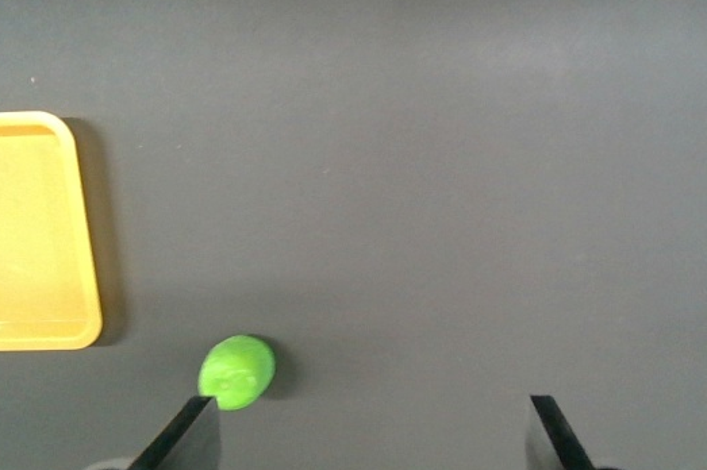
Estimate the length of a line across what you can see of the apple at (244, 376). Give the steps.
Physical size ≈ 7.4 cm
Edges: (209, 351), (264, 391)
Apparent size = sqrt((264 - 209)^2 + (391 - 351)^2) = 68 px
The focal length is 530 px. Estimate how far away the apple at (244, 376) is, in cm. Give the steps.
Depth = focal length * physical size / apparent size = 530 * 7.4 / 68 = 57.7 cm
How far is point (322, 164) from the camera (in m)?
0.567
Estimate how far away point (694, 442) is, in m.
0.606
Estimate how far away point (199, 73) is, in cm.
55.6
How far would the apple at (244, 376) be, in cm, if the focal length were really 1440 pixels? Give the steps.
Depth = focal length * physical size / apparent size = 1440 * 7.4 / 68 = 156.7 cm
